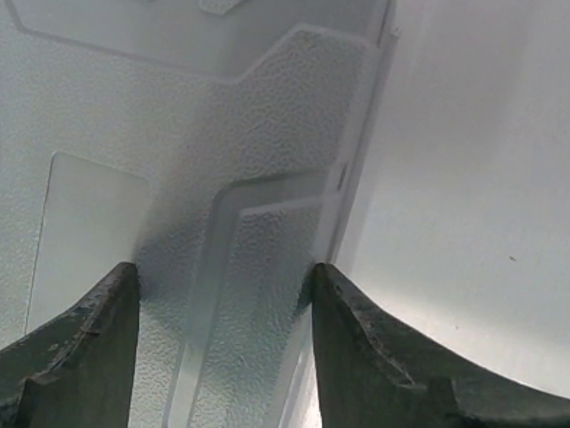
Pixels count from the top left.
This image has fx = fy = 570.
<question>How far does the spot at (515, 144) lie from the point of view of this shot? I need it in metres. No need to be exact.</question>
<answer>About 0.16 metres</answer>
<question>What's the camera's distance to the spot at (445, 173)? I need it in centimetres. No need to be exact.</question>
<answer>About 17 centimetres</answer>
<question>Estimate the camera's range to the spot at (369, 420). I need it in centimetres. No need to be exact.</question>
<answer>About 9 centimetres</answer>
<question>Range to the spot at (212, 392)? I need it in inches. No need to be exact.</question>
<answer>About 6 inches</answer>
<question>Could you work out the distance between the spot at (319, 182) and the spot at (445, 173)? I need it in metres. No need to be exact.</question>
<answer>About 0.05 metres</answer>
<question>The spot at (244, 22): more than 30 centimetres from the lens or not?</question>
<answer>Nope</answer>
